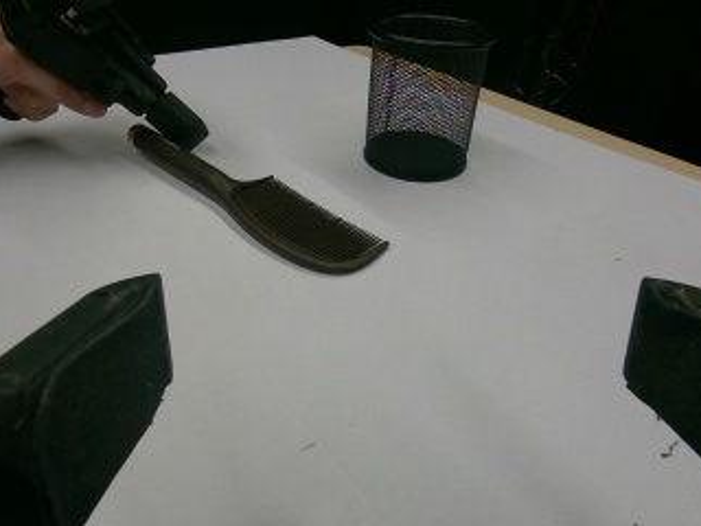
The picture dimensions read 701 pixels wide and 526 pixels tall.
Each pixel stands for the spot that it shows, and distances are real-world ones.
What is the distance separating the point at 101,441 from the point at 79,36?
1.050 ft

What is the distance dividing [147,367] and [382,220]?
24.5 centimetres

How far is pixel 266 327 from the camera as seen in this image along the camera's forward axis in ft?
0.757

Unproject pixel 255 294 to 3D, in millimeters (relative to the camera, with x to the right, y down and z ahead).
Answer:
(-50, 17, 249)

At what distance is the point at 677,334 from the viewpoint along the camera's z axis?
75mm

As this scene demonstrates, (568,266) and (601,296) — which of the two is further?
(568,266)

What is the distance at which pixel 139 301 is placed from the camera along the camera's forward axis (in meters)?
0.075

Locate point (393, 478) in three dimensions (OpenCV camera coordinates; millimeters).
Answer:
(16, 79, 174)

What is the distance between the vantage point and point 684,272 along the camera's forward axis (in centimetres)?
28.1

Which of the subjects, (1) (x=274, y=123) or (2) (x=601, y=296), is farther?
(1) (x=274, y=123)

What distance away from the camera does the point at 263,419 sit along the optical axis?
0.627 feet

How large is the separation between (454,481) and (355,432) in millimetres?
41

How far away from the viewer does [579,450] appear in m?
0.186

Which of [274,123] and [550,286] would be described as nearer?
[550,286]

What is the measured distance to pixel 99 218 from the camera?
0.298 metres

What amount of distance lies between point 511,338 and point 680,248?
156 millimetres

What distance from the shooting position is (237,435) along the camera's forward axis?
18.5 centimetres

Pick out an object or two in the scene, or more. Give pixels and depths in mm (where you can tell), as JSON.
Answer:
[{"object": "comb", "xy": [274, 215], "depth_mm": 298}, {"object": "black mesh cup", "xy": [426, 99]}]
